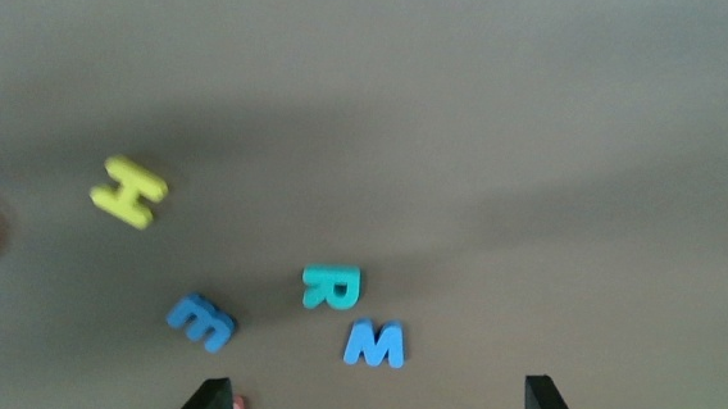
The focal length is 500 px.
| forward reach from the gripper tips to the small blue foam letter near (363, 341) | 146 mm |
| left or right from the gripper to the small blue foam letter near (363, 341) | left |
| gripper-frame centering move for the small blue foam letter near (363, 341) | left: 19 mm, down: 45 mm |
